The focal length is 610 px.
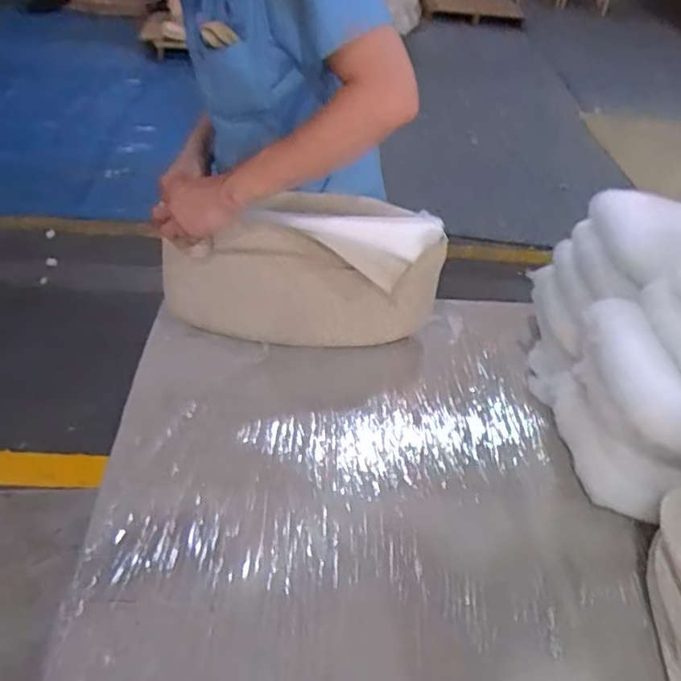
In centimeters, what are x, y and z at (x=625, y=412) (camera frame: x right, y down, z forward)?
(32.0, 8.1, 68.1)

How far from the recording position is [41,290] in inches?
100.90

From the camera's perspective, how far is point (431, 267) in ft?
3.17

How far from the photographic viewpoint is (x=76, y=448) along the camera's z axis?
1941mm

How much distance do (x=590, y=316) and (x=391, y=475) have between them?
1.188 feet

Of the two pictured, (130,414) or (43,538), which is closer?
(130,414)

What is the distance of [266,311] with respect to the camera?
3.353ft

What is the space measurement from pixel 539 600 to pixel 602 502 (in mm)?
150

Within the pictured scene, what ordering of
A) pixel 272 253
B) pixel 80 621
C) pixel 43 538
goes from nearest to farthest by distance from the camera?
pixel 80 621 → pixel 272 253 → pixel 43 538

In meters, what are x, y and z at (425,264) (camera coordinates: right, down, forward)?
(0.135, -0.121, 0.961)

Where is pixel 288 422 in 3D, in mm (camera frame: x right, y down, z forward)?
(-79, 124, 918)

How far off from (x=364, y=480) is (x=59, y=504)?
3.841 feet

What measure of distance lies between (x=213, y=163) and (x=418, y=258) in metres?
0.42

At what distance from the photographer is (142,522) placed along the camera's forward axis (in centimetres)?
76.2

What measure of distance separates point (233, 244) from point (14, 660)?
3.794 feet

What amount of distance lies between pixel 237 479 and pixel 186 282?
348mm

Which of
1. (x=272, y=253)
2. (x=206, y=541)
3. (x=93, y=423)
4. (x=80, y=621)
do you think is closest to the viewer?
(x=80, y=621)

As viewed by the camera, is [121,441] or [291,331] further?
[291,331]

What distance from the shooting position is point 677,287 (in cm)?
72.4

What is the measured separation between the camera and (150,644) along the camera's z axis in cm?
65.7

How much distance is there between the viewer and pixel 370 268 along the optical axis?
0.96 m

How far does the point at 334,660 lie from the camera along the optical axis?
0.65 metres

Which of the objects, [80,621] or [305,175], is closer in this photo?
[80,621]
